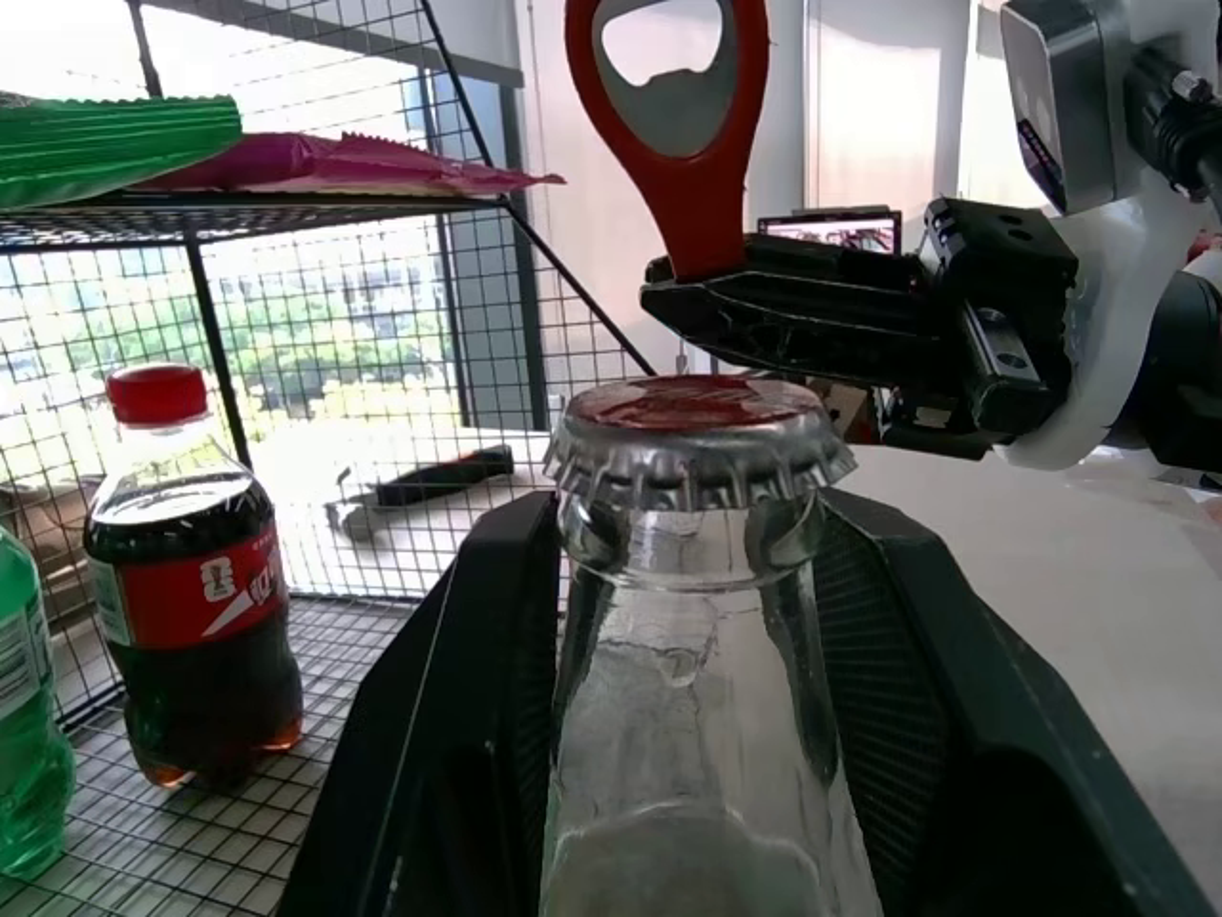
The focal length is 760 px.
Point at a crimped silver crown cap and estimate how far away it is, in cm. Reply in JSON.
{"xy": [673, 444], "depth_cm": 7.5}
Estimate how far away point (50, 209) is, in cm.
16.1
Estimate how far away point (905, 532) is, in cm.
8.1
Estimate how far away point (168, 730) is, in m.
0.269
